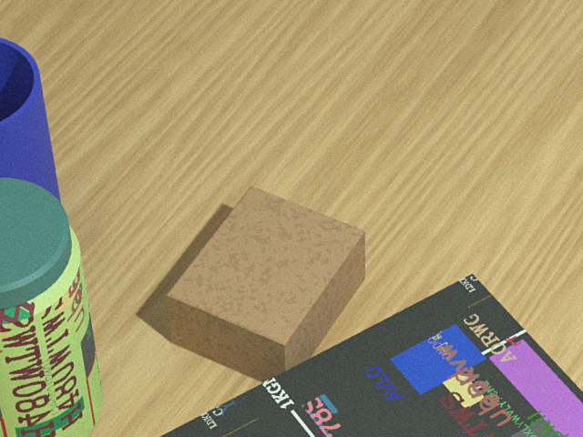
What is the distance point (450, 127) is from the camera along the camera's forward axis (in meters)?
1.089

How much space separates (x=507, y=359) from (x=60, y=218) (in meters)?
0.231

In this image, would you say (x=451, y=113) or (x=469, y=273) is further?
(x=451, y=113)

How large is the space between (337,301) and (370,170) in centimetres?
10.6

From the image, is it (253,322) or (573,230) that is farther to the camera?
(573,230)

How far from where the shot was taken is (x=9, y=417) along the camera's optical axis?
908 millimetres

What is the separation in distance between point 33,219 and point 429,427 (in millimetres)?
210

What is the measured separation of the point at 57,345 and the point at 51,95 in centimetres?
26.3

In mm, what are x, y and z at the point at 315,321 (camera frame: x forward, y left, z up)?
(969, -12, -51)

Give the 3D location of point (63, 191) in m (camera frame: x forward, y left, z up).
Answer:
(1.063, 0.123, 0.015)

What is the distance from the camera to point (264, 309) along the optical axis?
37.57 inches

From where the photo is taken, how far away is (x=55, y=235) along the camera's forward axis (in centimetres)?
86.5

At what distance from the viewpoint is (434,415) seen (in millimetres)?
927

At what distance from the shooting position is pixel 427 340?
95.7cm

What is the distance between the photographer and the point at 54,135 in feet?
3.583

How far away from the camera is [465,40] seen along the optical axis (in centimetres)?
113.6

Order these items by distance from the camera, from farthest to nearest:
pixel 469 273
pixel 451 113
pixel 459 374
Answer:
1. pixel 451 113
2. pixel 469 273
3. pixel 459 374

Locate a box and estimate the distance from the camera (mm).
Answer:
(267,286), 964 mm
